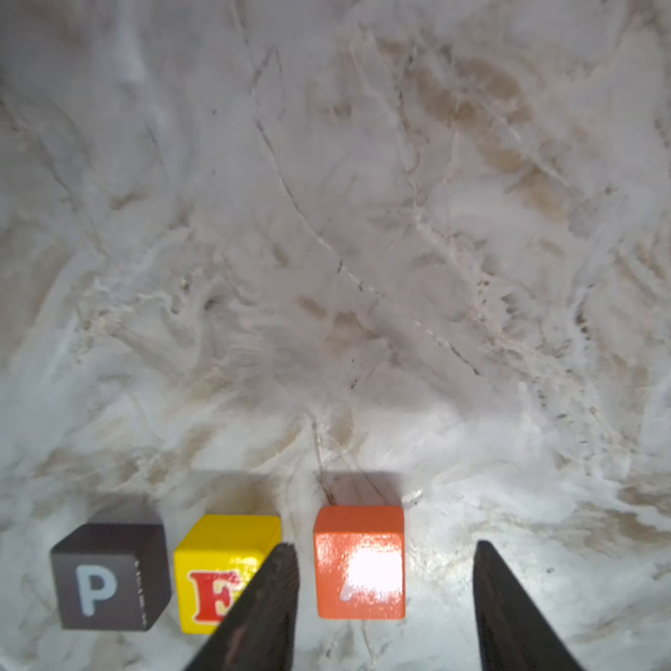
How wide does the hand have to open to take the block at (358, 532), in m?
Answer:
0.028 meters
